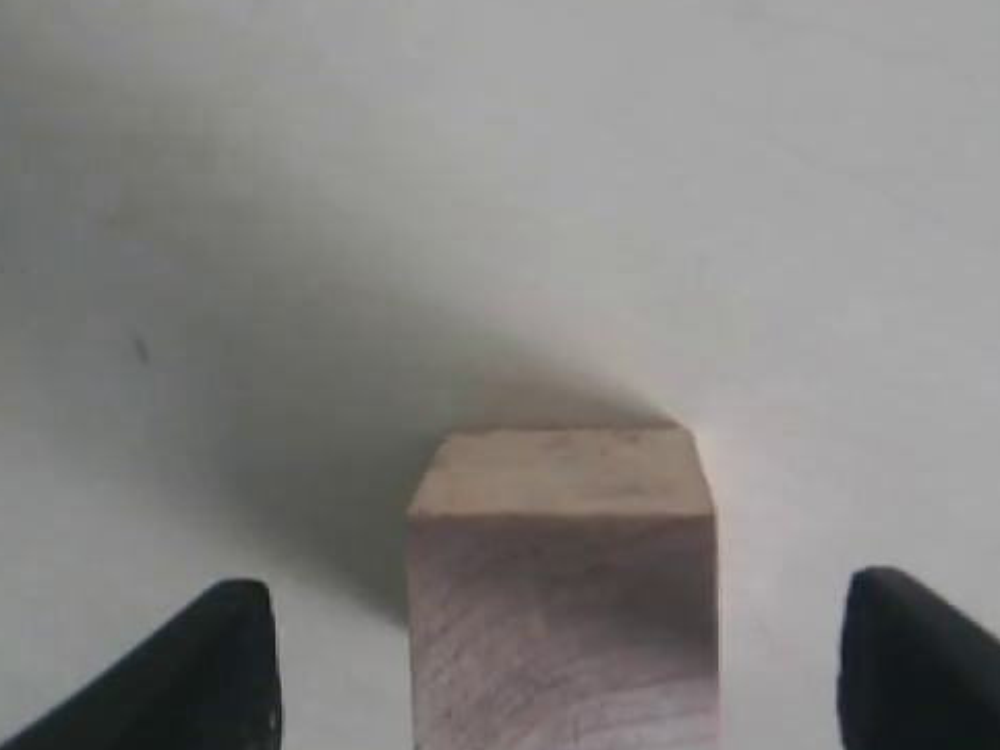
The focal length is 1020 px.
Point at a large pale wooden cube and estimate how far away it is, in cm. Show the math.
Pixel: (562, 545)
Opposite edges: (410, 617), (717, 617)
Size in the image = 717 - 410 = 307 px
Physical size ≈ 3.7 cm
Depth = focal length · physical size / size in the image = 1020 · 3.7 / 307 = 12.3 cm
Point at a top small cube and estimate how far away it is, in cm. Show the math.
Pixel: (520, 473)
Opposite edges: (426, 475), (700, 470)
Size in the image = √((700 - 426)² + (475 - 470)²) = 274 px
Physical size ≈ 3.8 cm
Depth = focal length · physical size / size in the image = 1020 · 3.8 / 274 = 14.1 cm
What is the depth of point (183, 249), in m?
0.16
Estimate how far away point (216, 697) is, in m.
0.10
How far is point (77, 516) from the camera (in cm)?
17.1
